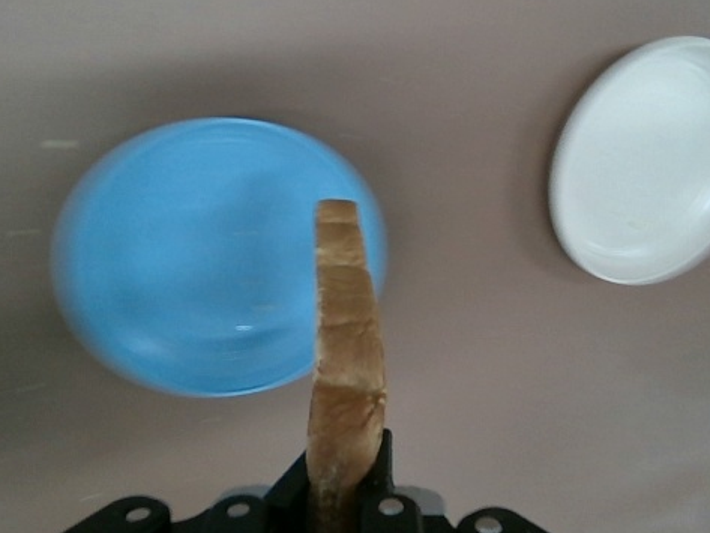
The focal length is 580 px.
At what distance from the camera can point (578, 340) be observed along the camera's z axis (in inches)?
20.85

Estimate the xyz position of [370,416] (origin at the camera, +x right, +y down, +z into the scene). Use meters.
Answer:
(0.003, 0.030, 0.117)

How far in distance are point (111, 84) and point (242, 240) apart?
0.411 ft

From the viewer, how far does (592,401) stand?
1.864 feet

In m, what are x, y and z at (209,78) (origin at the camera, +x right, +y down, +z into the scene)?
(-0.089, -0.115, 0.356)

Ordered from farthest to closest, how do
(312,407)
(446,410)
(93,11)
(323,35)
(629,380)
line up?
(629,380)
(446,410)
(323,35)
(93,11)
(312,407)

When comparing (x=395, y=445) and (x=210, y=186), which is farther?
(x=395, y=445)

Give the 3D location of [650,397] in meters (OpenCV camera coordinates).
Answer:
(0.306, 0.135, 0.590)

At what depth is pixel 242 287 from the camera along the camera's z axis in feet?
1.361

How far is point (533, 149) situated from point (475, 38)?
0.322 ft

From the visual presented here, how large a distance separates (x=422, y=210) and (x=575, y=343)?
213 millimetres

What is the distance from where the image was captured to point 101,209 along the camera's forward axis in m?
0.361

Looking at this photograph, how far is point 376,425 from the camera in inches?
4.67

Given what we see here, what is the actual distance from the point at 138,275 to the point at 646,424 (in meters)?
0.524

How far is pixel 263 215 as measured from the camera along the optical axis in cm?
39.7

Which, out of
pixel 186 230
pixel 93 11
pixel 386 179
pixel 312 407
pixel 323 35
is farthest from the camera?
pixel 386 179

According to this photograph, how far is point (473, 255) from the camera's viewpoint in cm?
46.0

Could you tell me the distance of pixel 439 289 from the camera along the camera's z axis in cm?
46.5

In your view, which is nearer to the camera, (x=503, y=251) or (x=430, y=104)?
(x=430, y=104)

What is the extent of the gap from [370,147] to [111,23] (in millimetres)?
174

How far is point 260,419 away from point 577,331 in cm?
28.9

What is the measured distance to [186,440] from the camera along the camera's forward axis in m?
0.462
